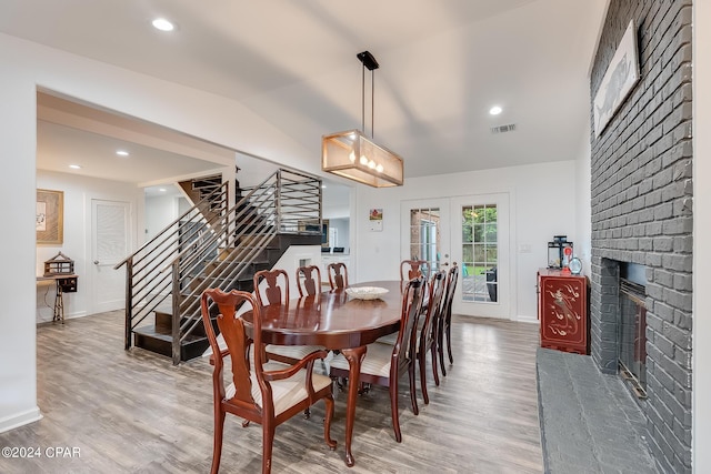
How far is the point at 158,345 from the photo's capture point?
142 inches

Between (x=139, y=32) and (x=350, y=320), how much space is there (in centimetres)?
250

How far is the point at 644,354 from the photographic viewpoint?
2.07 m

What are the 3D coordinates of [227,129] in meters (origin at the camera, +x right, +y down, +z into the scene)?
(-1.41, -1.19, 3.72)

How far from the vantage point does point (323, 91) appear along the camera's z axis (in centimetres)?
358

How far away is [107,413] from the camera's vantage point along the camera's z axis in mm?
2381

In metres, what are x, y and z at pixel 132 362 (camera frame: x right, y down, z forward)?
(-2.23, 1.25, 3.38)

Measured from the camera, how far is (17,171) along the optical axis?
2211 millimetres

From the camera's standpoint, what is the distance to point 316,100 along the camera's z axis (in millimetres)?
3779

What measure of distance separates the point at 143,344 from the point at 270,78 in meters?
3.18

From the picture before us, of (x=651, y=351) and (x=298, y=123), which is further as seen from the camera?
(x=298, y=123)

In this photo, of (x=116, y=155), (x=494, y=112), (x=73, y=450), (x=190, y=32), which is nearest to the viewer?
(x=73, y=450)

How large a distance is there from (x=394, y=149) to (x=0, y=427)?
4667 mm

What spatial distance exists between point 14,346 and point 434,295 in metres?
2.86

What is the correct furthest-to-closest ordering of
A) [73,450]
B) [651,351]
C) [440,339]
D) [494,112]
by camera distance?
1. [494,112]
2. [440,339]
3. [73,450]
4. [651,351]

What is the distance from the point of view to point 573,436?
6.09ft

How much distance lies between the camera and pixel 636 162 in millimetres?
1830

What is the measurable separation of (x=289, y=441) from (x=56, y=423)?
1600 millimetres

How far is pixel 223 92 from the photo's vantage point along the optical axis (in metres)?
3.57

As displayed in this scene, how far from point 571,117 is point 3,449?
5.43 m

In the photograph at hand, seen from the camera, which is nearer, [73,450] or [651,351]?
[651,351]

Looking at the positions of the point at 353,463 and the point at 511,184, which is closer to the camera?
the point at 353,463

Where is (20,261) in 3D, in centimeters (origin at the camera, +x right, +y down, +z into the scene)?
(-221, 16, 223)
